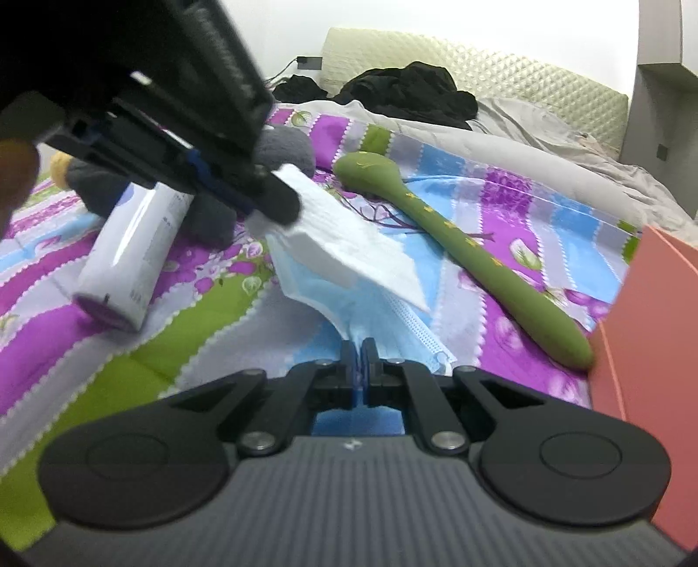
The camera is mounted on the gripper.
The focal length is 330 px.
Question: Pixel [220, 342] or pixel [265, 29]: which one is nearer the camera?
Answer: pixel [220, 342]

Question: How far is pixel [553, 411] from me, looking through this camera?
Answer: around 0.063 metres

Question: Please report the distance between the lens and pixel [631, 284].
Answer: around 0.171 metres

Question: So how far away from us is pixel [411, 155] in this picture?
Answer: around 0.541 metres

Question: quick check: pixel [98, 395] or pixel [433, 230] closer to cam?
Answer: pixel [98, 395]

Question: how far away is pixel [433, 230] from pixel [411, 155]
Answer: around 0.246 metres

